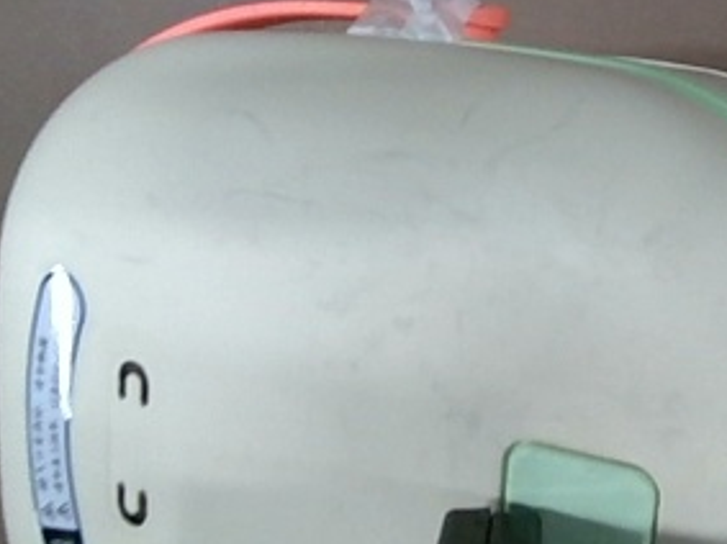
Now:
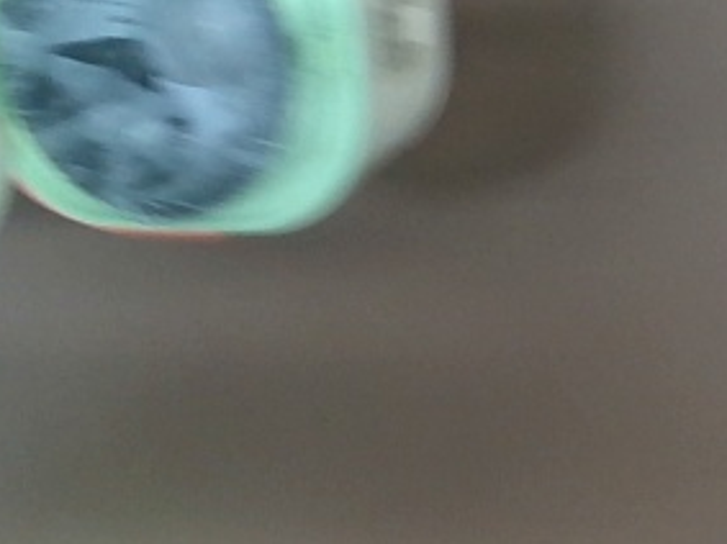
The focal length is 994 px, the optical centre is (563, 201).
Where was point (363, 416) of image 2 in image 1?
out of view
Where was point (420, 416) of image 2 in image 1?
out of view
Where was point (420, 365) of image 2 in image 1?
out of view
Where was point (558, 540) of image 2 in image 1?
out of view
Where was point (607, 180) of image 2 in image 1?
out of view
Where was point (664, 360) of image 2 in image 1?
out of view
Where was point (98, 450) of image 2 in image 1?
out of view
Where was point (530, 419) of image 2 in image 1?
out of view
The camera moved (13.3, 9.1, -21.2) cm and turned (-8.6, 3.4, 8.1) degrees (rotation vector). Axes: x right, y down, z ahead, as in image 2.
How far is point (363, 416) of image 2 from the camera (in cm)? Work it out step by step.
In image 1: out of view, so can't triangulate
Estimated depth ≈ 65.2 cm
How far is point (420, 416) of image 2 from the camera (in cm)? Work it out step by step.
In image 1: out of view, so can't triangulate
Estimated depth ≈ 64.2 cm
